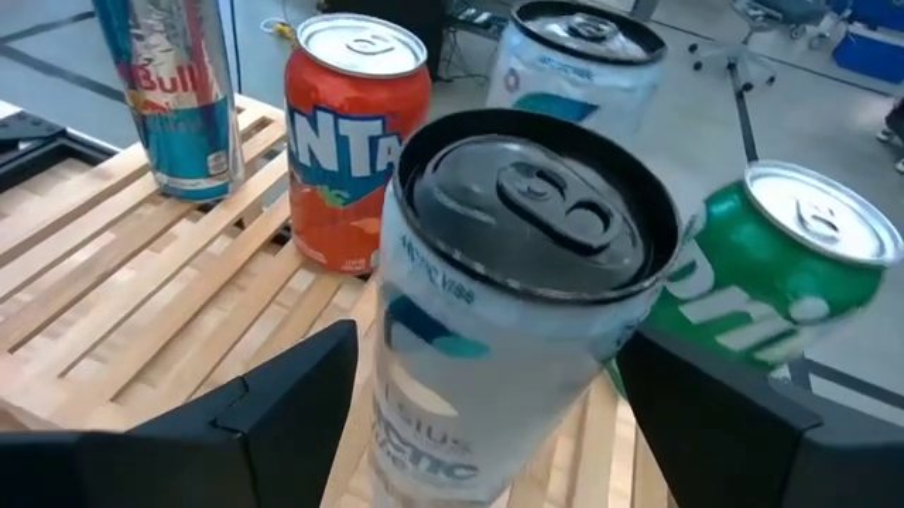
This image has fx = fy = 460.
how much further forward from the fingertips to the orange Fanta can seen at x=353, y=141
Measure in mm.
Something like 103 mm.
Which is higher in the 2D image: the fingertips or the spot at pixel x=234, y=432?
The fingertips are higher in the 2D image.
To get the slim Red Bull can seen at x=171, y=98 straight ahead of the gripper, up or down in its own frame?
Move the gripper up.
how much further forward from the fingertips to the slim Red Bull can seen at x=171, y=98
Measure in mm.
Something like 147 mm.
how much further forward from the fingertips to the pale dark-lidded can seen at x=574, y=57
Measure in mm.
Something like 58 mm.
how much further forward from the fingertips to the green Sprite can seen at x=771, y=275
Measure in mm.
Something like 50 mm.
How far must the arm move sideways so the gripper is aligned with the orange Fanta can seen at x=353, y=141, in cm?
Just about 5.1 cm left.
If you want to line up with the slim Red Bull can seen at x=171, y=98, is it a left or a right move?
I'm going with left.
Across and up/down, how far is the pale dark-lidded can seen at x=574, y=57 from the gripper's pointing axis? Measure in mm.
Move 28 mm right and 64 mm up.
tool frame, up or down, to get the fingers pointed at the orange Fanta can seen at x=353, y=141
It's up.
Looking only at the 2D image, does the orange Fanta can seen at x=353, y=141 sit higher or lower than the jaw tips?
The orange Fanta can seen at x=353, y=141 is higher in the 2D image.
